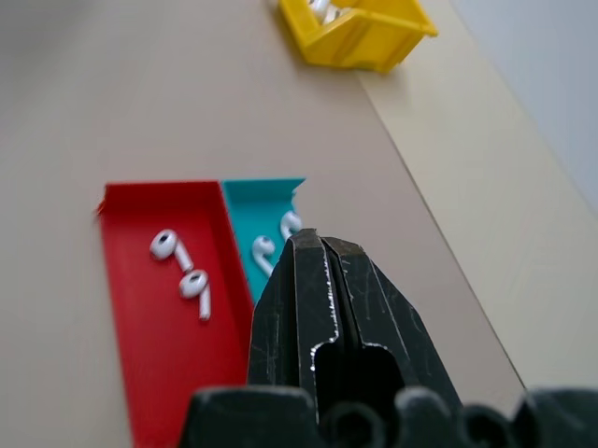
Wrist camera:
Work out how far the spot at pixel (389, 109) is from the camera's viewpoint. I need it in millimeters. 443 mm
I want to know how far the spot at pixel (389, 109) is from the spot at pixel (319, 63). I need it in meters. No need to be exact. 0.10 m
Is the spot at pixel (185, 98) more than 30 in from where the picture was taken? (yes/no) no
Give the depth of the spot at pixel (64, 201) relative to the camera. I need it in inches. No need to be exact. 9 in
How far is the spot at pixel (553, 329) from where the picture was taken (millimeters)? 386 mm
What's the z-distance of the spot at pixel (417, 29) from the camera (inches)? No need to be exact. 16 in
